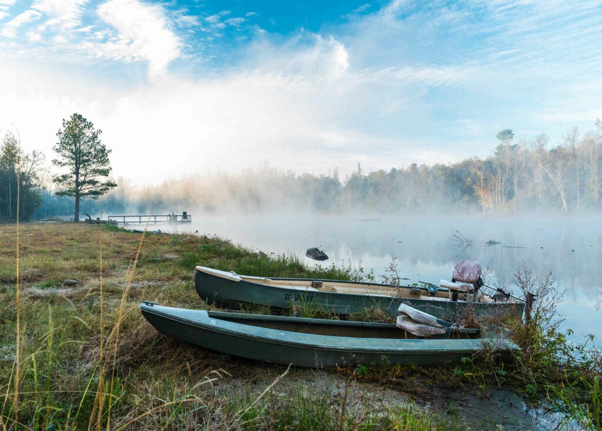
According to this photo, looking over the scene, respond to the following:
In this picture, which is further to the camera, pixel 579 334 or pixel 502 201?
pixel 502 201

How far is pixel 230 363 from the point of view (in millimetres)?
3848

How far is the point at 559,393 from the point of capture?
3699mm

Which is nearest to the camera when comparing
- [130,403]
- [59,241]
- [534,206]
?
[130,403]

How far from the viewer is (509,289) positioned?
10359mm

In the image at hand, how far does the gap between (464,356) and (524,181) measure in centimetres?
6465

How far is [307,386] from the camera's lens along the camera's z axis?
3471 mm

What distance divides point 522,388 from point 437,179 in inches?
2826

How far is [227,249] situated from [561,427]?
1081 cm

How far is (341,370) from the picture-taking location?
387 cm

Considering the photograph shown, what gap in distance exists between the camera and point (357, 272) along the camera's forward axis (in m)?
10.7

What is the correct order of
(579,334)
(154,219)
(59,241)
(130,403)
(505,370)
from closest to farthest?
1. (130,403)
2. (505,370)
3. (579,334)
4. (59,241)
5. (154,219)

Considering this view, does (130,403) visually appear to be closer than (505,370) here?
Yes

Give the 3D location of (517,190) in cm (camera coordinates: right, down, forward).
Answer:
(3680, -426, 5697)

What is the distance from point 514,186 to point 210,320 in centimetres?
6536

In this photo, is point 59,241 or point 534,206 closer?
point 59,241

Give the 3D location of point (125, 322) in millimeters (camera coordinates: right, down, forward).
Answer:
(-2285, 1389, 4355)

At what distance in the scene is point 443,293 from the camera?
717cm

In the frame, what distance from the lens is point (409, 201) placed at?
74250mm

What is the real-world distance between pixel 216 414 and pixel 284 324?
2.21m

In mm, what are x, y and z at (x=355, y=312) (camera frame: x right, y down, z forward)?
(944, 1679, 5809)

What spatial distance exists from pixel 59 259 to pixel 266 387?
9232mm

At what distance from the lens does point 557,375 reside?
412 centimetres
